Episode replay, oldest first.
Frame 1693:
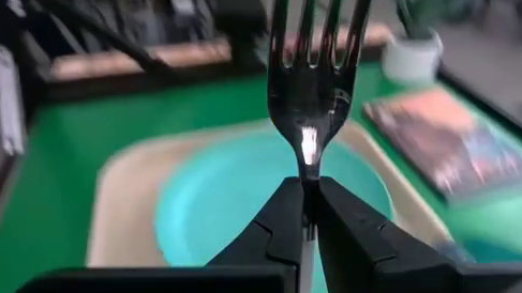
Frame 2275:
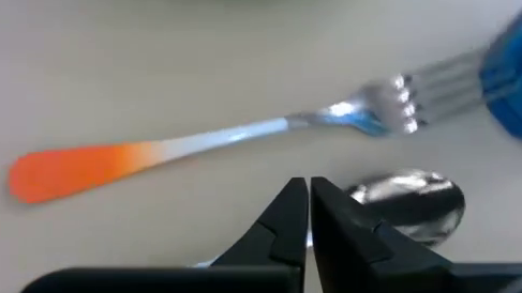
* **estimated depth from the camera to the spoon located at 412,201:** 5 inches.
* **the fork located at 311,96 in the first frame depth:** 4 inches.
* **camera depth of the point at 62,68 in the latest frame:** 6 inches.
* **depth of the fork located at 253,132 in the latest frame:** 6 inches.
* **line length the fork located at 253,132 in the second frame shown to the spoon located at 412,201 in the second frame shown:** 3 inches.
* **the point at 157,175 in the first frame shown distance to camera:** 18 inches.
